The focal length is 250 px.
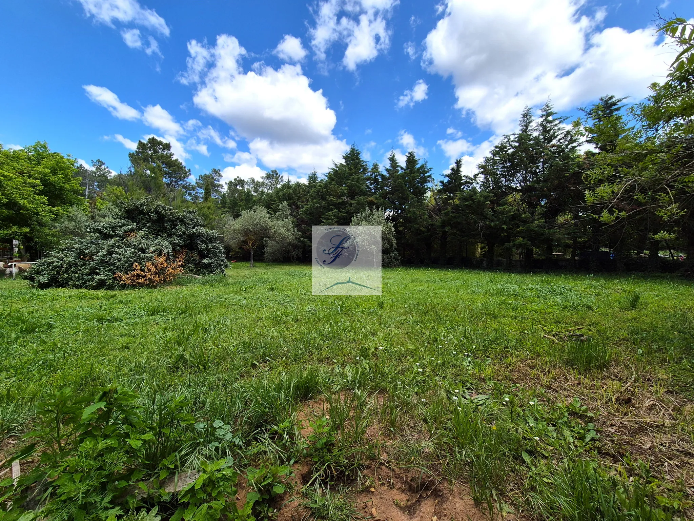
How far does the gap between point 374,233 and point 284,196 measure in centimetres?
1413

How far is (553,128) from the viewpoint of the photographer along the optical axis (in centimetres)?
1558

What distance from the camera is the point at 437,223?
61.1 ft

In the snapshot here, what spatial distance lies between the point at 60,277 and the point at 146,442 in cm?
1060

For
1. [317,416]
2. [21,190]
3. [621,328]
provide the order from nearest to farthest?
1. [317,416]
2. [621,328]
3. [21,190]

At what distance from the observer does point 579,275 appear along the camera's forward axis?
12.3m

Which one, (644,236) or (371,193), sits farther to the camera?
(371,193)

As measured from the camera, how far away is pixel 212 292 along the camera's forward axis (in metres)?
7.21

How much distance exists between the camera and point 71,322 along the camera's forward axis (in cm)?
406

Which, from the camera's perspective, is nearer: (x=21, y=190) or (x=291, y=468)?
(x=291, y=468)

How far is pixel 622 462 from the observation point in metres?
1.55

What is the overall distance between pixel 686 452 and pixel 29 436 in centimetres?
346

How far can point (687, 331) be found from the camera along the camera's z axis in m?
3.56

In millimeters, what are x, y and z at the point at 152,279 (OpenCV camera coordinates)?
(-6368, 617, 8281)

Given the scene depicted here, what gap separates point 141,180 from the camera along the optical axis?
16.6m

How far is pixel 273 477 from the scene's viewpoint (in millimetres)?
1394

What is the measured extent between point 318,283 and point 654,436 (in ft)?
27.6

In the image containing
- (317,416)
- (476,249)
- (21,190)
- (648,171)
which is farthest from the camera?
(476,249)

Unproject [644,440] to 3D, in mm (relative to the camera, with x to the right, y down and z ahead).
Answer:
(2014, 1219, 1711)

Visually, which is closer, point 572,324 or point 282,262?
point 572,324

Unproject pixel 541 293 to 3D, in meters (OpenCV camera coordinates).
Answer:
(5.15, 0.88, 6.68)

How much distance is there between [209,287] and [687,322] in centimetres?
1075

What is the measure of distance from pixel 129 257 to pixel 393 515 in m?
10.2
